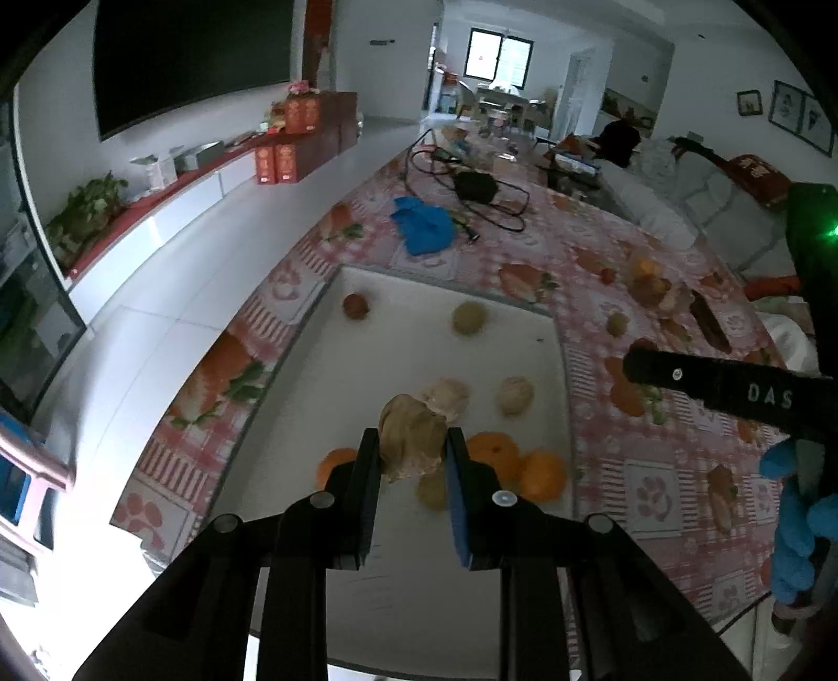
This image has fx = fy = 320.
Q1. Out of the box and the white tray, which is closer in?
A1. the white tray

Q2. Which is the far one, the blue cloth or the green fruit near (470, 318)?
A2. the blue cloth

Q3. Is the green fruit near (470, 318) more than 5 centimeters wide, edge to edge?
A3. no

